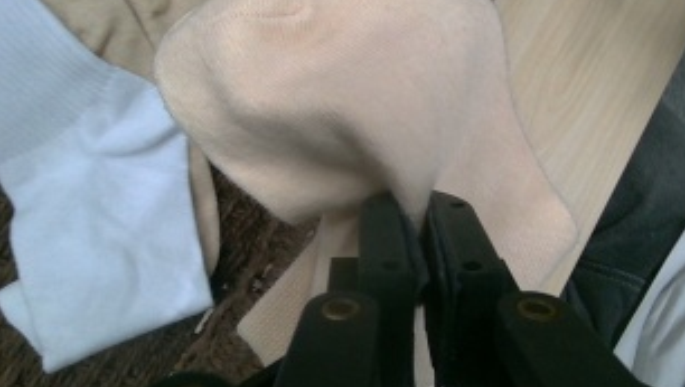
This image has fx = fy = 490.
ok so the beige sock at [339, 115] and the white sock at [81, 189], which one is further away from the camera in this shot The white sock
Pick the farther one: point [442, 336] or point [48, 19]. Point [48, 19]
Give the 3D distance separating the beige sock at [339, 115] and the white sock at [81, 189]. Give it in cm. 17.9 centimeters
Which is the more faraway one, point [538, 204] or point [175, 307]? Point [175, 307]
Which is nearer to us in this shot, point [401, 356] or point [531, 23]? Point [401, 356]
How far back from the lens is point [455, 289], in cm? 7.8 centimeters
